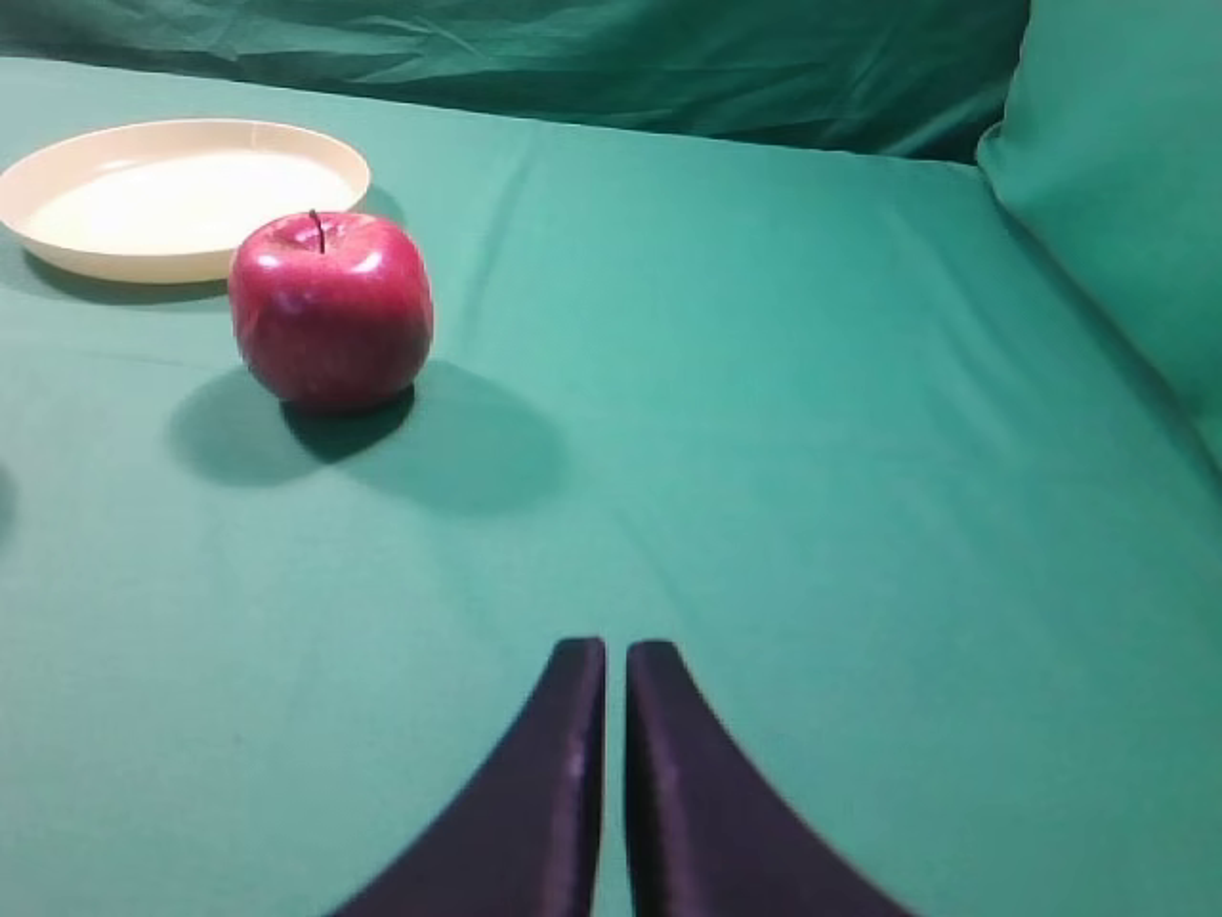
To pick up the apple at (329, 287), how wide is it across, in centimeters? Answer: 7.3
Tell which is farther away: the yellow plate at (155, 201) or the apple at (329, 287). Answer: yellow plate
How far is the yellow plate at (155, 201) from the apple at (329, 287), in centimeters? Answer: 24.9
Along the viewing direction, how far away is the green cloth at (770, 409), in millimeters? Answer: 408
